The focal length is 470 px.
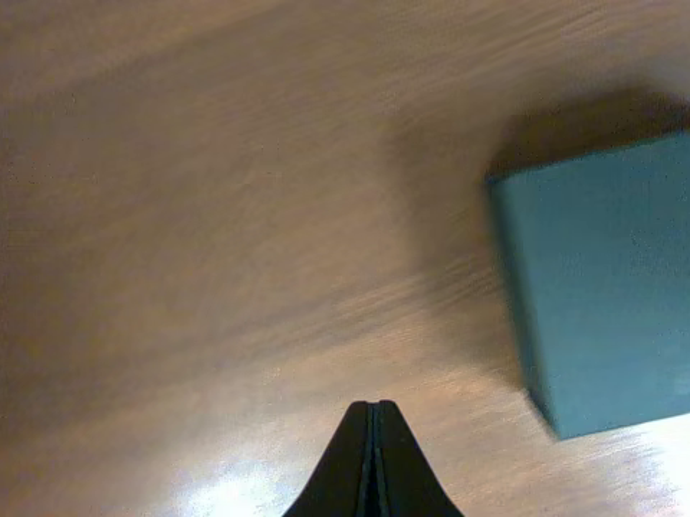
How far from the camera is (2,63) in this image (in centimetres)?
40.0

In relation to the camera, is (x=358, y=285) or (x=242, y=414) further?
(x=242, y=414)

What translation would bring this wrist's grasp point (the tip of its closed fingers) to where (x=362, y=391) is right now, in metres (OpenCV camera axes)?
(0.010, 0.079, 0.302)

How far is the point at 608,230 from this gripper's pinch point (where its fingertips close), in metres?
0.248

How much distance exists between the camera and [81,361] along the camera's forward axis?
0.424 metres

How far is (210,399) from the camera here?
41.4cm

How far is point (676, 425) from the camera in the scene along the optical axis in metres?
0.370

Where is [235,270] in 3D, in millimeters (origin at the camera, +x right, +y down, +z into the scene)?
(-91, 10, 398)

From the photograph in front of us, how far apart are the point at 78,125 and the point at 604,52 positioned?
0.424 metres

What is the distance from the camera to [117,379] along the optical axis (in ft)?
1.385

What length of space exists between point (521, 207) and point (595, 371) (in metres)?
0.118

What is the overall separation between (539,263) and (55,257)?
0.392 meters

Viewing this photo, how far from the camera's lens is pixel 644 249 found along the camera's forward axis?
278 millimetres

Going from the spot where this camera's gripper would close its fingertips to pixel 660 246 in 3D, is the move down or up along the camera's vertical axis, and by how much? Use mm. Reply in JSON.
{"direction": "up", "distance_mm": 42}

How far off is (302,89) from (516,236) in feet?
0.670

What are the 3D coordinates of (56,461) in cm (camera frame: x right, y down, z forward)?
(-26.1, 18.5, 43.9)

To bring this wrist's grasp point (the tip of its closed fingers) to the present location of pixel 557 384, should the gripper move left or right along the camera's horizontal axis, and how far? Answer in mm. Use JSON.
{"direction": "right", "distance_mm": 133}

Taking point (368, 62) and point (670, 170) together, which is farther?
point (368, 62)

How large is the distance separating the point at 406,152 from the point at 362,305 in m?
0.129

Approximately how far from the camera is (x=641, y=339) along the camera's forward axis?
0.284 m

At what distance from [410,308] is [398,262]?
3.9cm

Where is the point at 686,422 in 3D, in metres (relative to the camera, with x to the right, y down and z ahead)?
(0.287, 0.138, 0.369)

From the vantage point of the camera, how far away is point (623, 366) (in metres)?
0.288

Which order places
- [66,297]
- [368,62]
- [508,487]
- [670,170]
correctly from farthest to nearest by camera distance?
1. [66,297]
2. [508,487]
3. [368,62]
4. [670,170]

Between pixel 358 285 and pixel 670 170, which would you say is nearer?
pixel 670 170

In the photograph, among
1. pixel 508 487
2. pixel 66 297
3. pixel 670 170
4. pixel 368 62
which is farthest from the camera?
pixel 66 297

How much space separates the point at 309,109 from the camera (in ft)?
1.229
